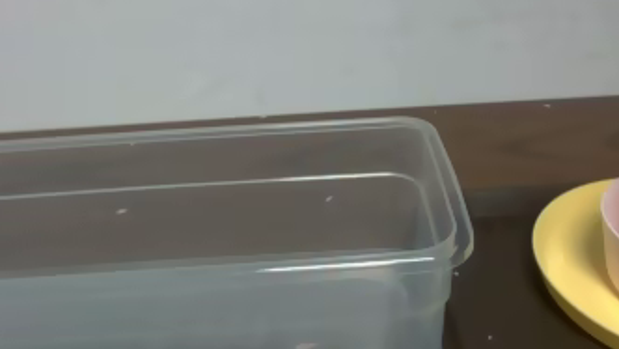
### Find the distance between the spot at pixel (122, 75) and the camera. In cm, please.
Roughly 59.9 cm.

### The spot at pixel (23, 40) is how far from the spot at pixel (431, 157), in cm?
Roughly 44.6 cm.

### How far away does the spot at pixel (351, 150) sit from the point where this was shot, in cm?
Roughly 34.0 cm.

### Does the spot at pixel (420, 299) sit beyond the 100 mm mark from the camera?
Yes.

